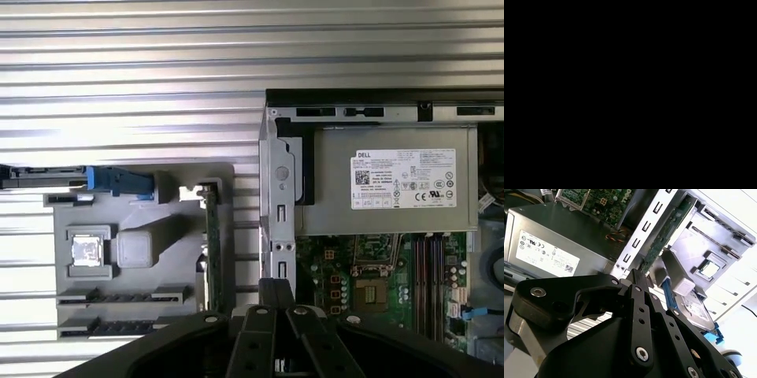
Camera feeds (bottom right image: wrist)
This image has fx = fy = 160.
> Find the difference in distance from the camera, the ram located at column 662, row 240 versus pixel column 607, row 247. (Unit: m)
Approx. 0.048m
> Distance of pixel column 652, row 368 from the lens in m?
Approx. 0.066m
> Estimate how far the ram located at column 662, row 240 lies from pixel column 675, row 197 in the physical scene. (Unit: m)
Approx. 0.091m
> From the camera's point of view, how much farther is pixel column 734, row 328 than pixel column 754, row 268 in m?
Approx. 1.344m
